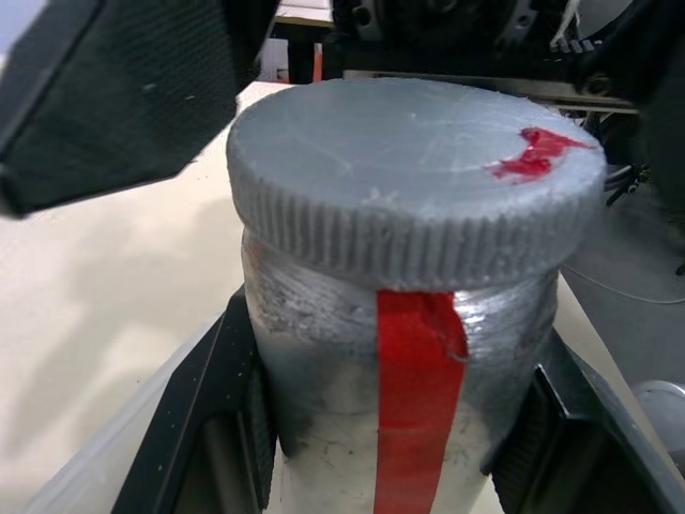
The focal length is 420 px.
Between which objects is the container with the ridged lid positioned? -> Between the black gripper fingers
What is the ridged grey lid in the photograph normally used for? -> It is normally used to close a container and keep its contents inside.
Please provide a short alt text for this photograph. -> Silver-grey lidded container with red stripe in black gripper
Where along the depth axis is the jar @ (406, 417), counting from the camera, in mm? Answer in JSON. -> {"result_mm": 57}
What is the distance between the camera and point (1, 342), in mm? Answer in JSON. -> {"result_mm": 250}
